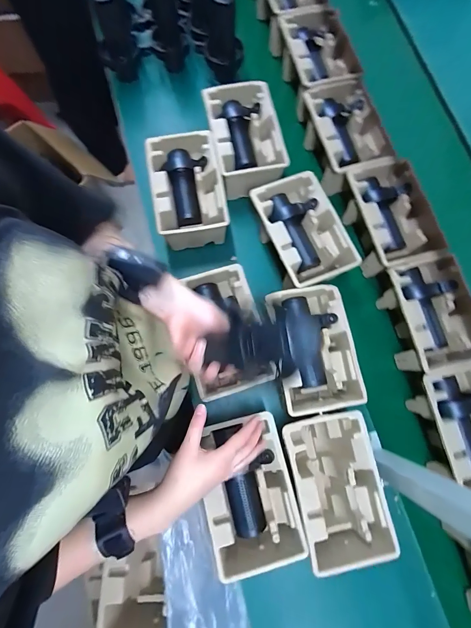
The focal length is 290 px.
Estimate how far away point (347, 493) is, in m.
0.469
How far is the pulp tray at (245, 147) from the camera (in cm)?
66.2
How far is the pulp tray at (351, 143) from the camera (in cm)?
65.9
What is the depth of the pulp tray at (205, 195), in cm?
63.2
